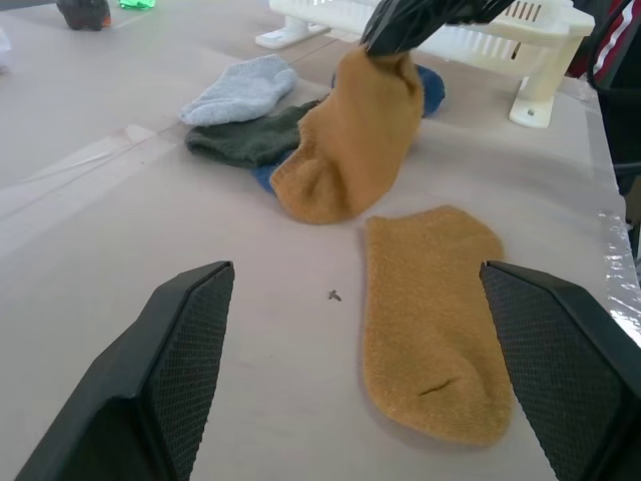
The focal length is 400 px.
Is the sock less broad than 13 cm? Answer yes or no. yes
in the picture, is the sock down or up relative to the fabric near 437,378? up
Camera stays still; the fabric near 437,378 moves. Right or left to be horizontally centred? left
